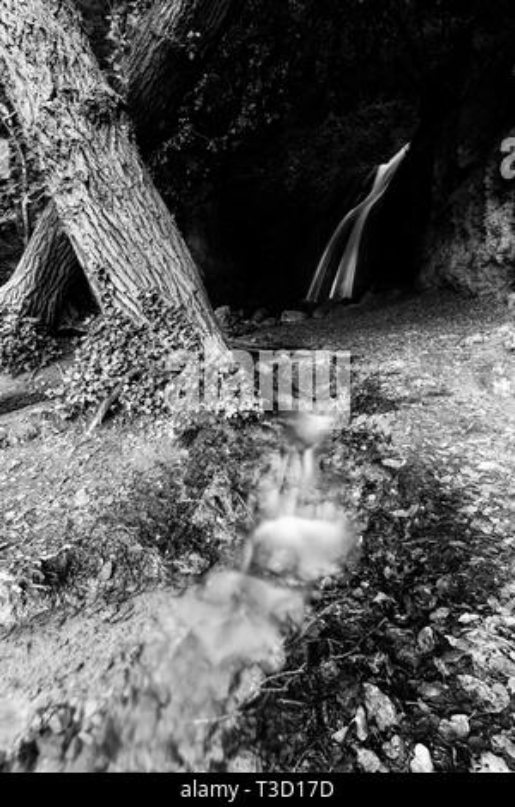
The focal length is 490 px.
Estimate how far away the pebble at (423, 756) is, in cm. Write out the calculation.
Opposite edges: (420, 743), (420, 772)
Real size ≈ 10.2 cm
Apparent size = 772 - 743 = 29 px
Depth = focal length · real size / apparent size = 490 · 10.2 / 29 = 172.3 cm
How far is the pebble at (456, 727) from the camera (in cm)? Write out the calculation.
Opposite edges: (438, 727), (470, 727)
Real size ≈ 11.8 cm
Apparent size = 470 - 438 = 32 px
Depth = focal length · real size / apparent size = 490 · 11.8 / 32 = 180.7 cm
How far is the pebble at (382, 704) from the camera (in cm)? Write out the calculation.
Opposite edges: (366, 683), (389, 728)
Real size ≈ 19.6 cm
Apparent size = √((389 - 366)² + (728 - 683)²) = 51 px
Depth = focal length · real size / apparent size = 490 · 19.6 / 51 = 188.3 cm
